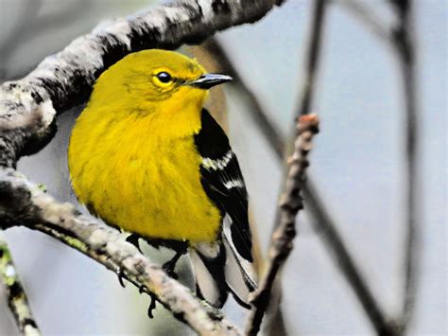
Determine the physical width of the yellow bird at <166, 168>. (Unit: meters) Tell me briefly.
roughly 0.049 m
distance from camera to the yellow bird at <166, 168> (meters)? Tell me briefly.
Depth: 0.385 m.
